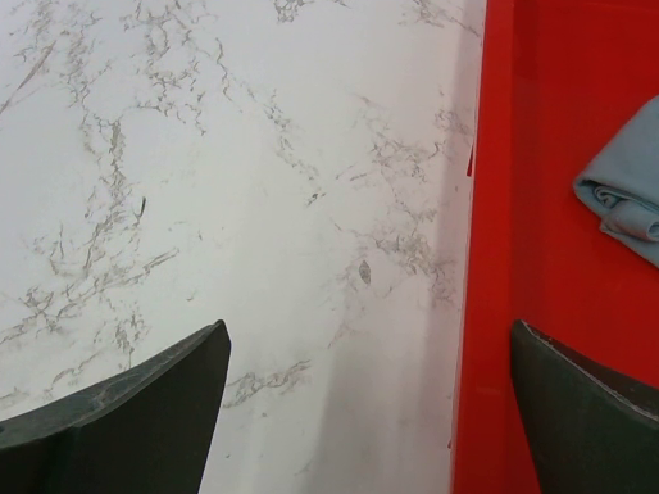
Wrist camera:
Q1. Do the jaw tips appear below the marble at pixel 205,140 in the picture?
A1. Yes.

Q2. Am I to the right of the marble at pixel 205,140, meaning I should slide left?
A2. yes

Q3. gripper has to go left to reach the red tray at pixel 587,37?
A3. no

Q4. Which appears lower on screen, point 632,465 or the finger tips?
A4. In the image, point 632,465 appears lower than the finger tips.

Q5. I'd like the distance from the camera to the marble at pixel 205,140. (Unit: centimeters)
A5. It's roughly 29.6 cm from the lens.

